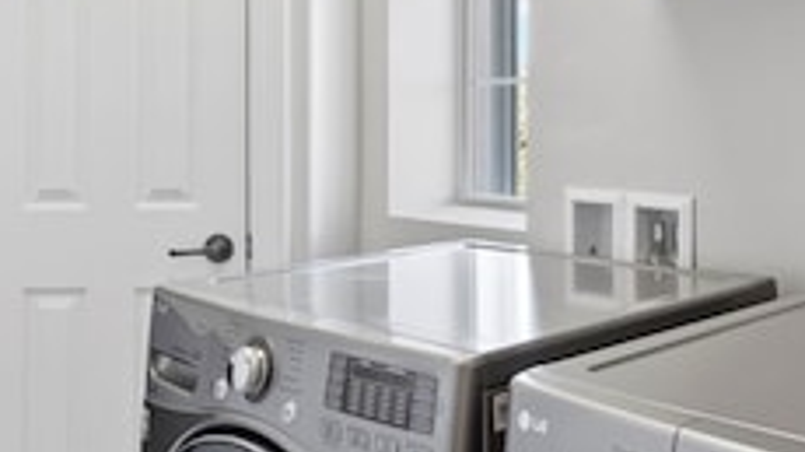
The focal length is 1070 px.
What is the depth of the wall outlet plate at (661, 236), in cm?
181.1
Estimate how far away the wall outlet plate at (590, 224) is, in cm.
191.1
